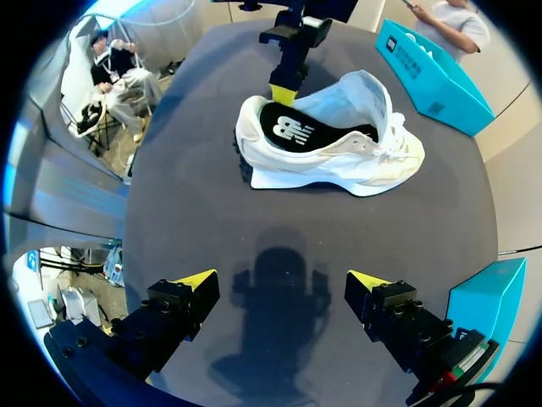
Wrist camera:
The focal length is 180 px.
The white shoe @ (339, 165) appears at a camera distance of 187 millimetres.
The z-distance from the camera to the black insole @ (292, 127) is 194 millimetres.
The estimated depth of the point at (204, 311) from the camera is 79 millimetres.
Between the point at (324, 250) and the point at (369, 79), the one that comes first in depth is the point at (369, 79).
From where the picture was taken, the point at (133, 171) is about 265 millimetres away.
